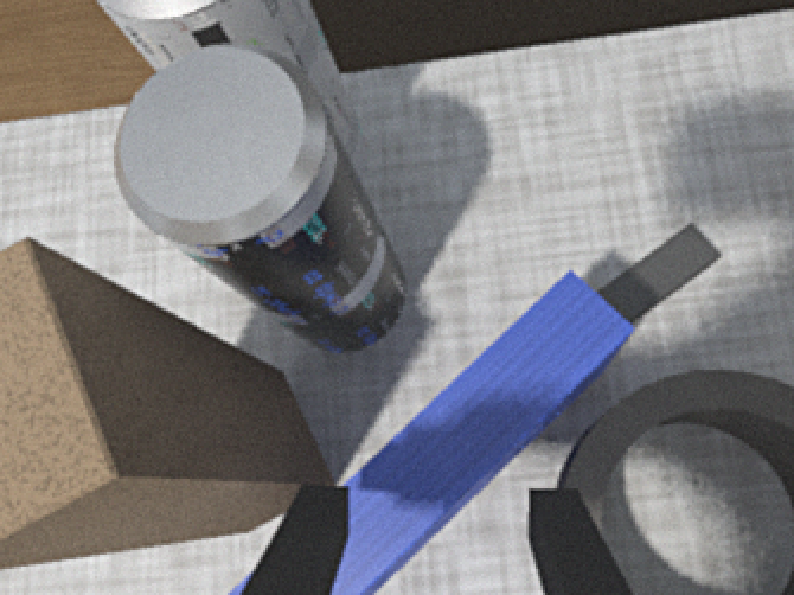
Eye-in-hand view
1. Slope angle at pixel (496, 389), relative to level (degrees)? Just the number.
0
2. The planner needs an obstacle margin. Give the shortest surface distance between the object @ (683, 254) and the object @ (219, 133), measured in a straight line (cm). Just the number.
7.5
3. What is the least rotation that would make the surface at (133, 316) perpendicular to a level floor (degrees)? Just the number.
0
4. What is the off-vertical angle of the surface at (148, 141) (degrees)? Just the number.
90
